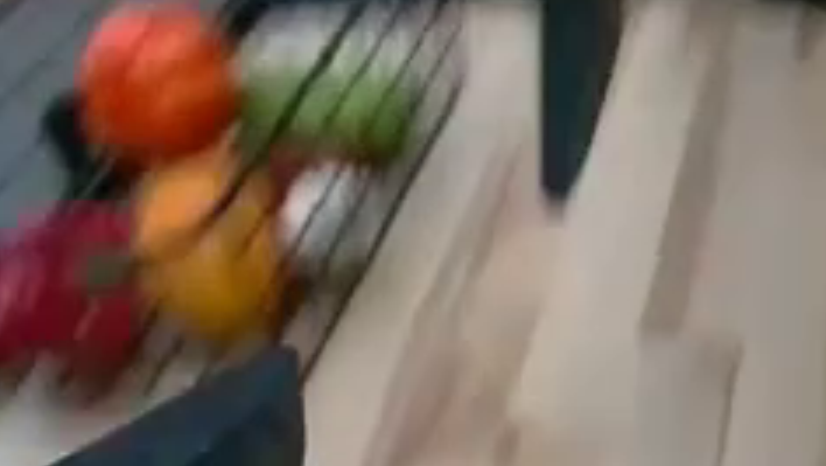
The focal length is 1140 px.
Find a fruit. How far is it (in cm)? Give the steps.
Pixel: (159, 99)
Endpoints: (78, 84), (232, 84)
Apparent size = 232 - 78 = 154 px
True size: about 8.0 cm
Depth = focal length * true size / apparent size = 1140 * 8.0 / 154 = 59.2 cm
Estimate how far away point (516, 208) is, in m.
0.54
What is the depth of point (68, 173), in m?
0.67
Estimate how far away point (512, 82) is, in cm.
62.7
